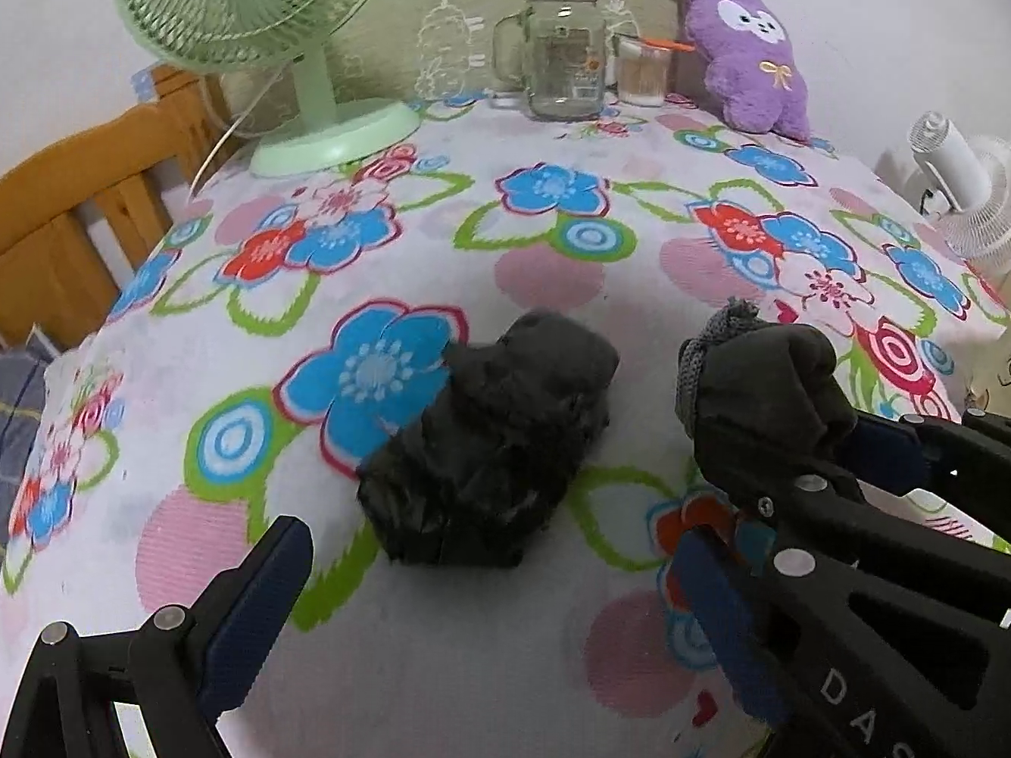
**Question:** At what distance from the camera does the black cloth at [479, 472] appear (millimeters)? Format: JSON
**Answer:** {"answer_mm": 120}

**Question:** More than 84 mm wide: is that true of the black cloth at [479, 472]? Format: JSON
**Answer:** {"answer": false}

